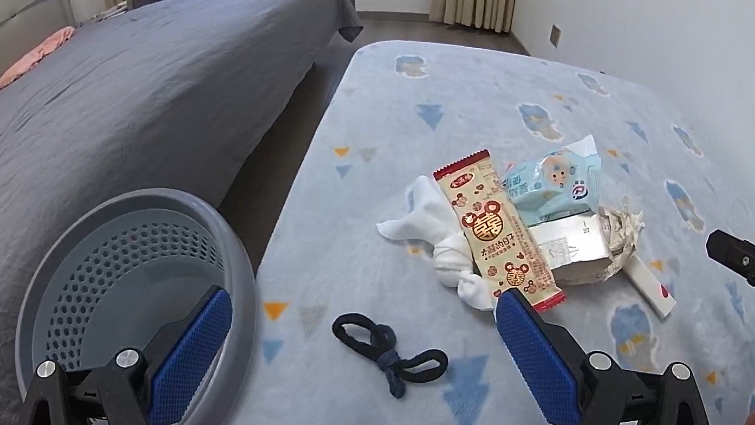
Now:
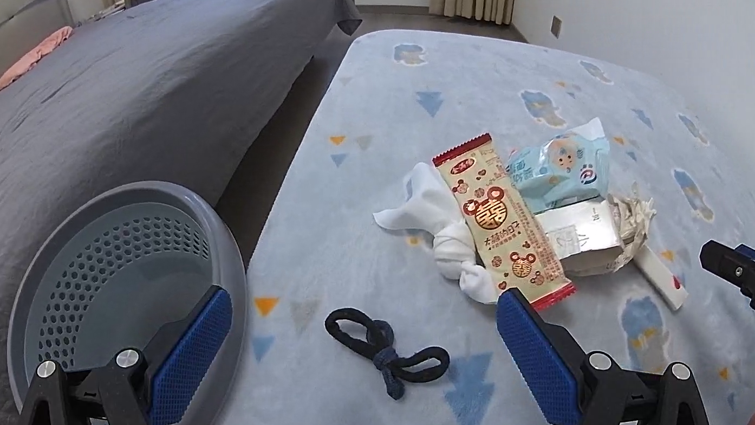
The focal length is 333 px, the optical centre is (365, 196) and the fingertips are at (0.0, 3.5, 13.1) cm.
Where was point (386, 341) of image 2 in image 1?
[389, 344]
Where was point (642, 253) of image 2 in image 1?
[631, 264]
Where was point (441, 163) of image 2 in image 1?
[441, 177]
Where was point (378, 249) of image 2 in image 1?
[382, 257]
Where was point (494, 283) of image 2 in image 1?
[490, 291]
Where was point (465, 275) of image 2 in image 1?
[463, 283]
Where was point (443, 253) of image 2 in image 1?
[443, 263]
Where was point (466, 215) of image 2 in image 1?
[464, 227]
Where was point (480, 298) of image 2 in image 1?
[476, 305]
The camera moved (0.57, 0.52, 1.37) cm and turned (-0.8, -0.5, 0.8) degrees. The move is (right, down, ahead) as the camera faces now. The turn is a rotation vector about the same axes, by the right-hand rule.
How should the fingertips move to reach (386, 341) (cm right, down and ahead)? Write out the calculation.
Match in image 1: (389, 344)
Lens distortion: small
Corrected for the turn = (389, 344) rotated by (0.8, 0.5, -0.8) degrees = (394, 338)
Shift in x = 394 - 386 = 8 px, too small to triangulate
Estimated depth ≈ 18.0 cm
Right of the camera ≈ 1.2 cm
Down from the camera ≈ 8.4 cm
Offset = (right, down, depth) - fingertips = (1.2, 8.4, 18.0) - (0.0, 3.5, 13.1) = (1.2, 4.9, 4.9) cm
If I closed now, would that point be between the fingertips? no
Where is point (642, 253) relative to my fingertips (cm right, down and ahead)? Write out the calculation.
Match in image 1: (631, 264)
Lens distortion: too large to triangulate
Estimated depth ≈ 19.8 cm
Right of the camera ≈ 22.6 cm
Down from the camera ≈ 4.7 cm
Offset = (right, down, depth) - fingertips = (22.6, 4.7, 19.8) - (0.0, 3.5, 13.1) = (22.6, 1.2, 6.7) cm
If I closed now, would that point be between the fingertips? no
